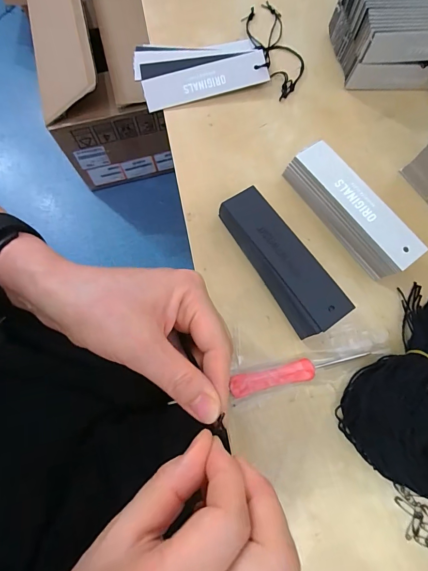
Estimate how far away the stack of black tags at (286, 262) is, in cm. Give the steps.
Edge pixels: (233, 195), (332, 326)
Physical size ≈ 13.4 cm
Apparent size = sqrt((332 - 233)^2 + (326 - 195)^2) = 164 px
Focal length ≈ 340 px
Distance = focal length * physical size / apparent size = 340 * 13.4 / 164 = 27.8 cm
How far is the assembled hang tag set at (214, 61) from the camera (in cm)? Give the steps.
Edge pixels: (147, 107), (301, 54)
Physical size ≈ 17.1 cm
Apparent size = sqrt((301 - 147)^2 + (107 - 54)^2) = 163 px
Distance = focal length * physical size / apparent size = 340 * 17.1 / 163 = 35.7 cm
